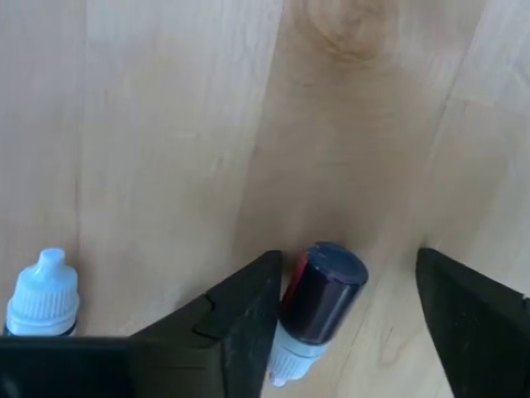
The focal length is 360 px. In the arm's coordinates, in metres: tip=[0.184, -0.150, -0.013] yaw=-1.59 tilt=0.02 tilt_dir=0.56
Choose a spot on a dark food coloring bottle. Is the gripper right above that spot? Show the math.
Dark food coloring bottle: pixel (319, 299)
Going straight down, the gripper lands at: (339, 265)
Gap right in the picture ≈ -0.006 m
Gap up in the picture ≈ -0.001 m
Picture right, in the arm's axes = (cos(yaw), sin(yaw)) = (cos(-1.59), sin(-1.59)) = (-0.019, -1.000)
Picture up, in the arm's axes = (-sin(yaw), cos(yaw)) = (1.000, -0.019)
Move = gap right × picture right + gap up × picture up = -0.006 × (-0.019, -1.000) + (-0.001) × (1.000, -0.019) = (-0.001, 0.006) m
Target = tip + move = (0.184, -0.150) + (-0.001, 0.006) = (0.183, -0.144) m
Distance to move = √((-0.001)² + 0.006²) = 0.006 m
Lined up (within 0.02 m)? 0.006 < 0.02, so yes
